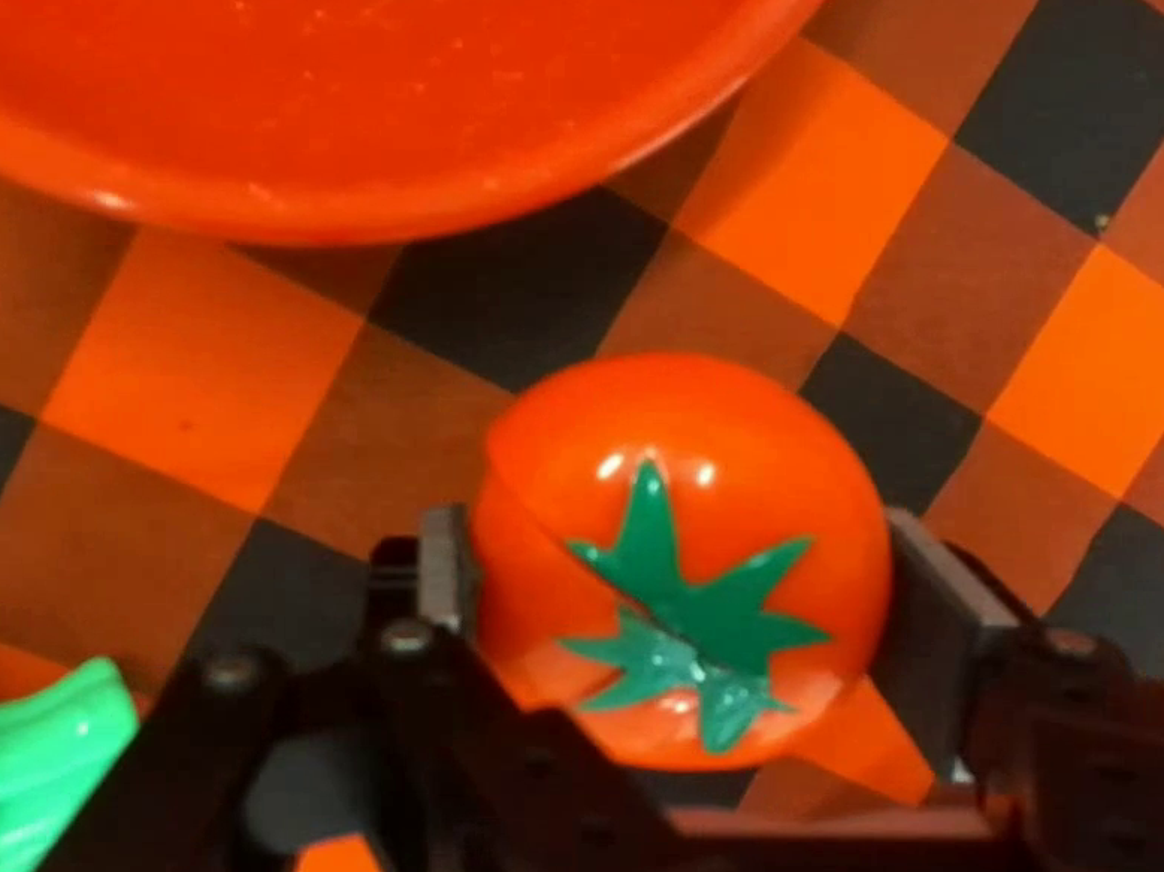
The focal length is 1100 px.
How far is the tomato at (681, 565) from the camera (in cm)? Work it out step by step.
Physical size ≈ 5.8 cm
Edges: (681, 354), (681, 769)
Size in pixels = 769 - 354 = 415 px
Distance = focal length × physical size / size in pixels = 1100 × 5.8 / 415 = 15.4 cm
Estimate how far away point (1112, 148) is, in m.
0.22
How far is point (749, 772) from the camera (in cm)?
23.9
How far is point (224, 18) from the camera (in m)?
0.17
